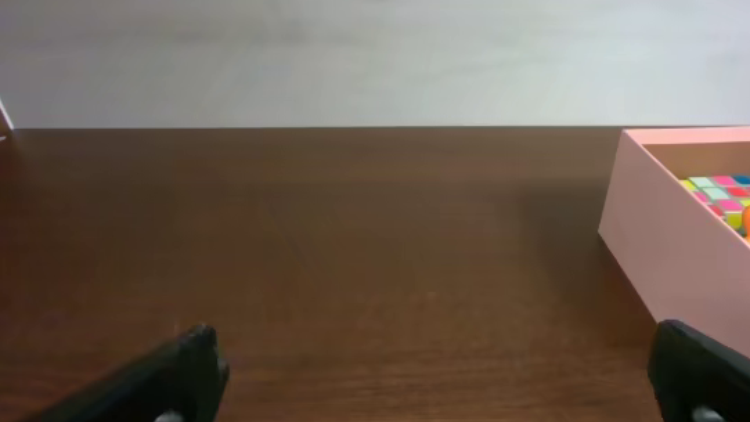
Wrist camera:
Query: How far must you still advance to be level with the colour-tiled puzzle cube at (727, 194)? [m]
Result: 0.257 m.
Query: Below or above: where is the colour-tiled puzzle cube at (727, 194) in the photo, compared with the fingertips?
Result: Above.
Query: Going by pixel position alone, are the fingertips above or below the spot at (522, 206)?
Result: Below.
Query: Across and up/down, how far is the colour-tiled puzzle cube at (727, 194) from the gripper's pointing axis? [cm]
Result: 23.6 cm to the right, 9.4 cm down.
